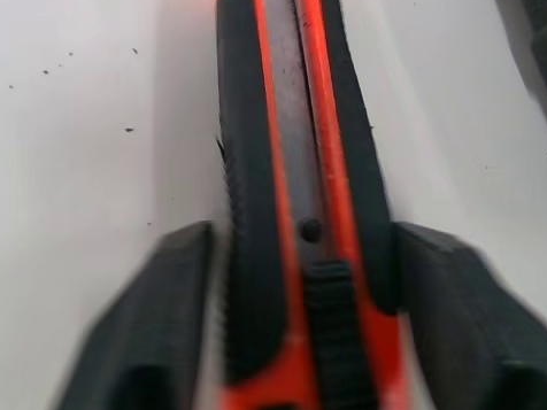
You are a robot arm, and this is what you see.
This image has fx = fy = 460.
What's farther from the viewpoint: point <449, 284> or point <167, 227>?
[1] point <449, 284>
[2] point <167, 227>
[2]
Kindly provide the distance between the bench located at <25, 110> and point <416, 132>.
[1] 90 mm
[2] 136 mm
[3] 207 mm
[1]
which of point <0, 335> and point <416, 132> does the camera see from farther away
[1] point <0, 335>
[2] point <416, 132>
[2]
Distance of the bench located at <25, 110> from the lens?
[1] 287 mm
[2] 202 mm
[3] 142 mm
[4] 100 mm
[4]
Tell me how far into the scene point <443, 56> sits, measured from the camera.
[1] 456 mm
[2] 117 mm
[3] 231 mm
[2]
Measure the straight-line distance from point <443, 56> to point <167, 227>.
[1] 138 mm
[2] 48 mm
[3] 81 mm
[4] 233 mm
[3]
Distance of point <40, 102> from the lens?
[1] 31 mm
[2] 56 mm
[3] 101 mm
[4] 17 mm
[3]
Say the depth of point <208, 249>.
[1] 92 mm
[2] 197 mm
[1]
